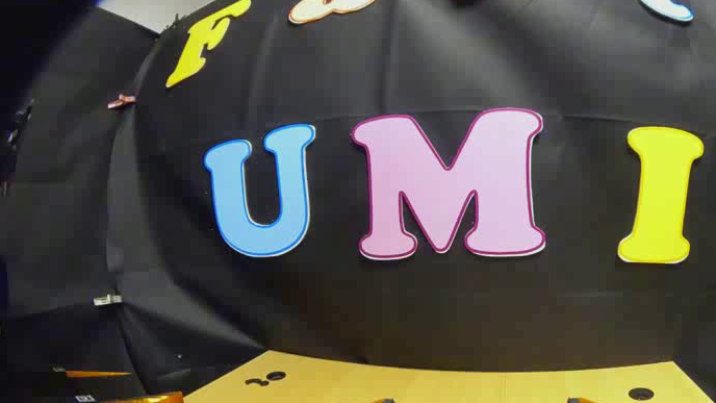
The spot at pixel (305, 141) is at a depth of 27.9 in.
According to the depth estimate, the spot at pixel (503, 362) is 23.9 in from the camera.
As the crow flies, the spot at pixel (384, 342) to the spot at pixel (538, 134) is 24.0 in.
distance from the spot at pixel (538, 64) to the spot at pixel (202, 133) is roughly 31.6 in
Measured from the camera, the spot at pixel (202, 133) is 32.3 in away.
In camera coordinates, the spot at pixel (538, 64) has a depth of 21.2 in.
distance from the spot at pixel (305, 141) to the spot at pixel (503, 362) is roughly 27.5 in
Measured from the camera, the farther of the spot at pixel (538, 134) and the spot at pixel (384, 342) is the spot at pixel (384, 342).
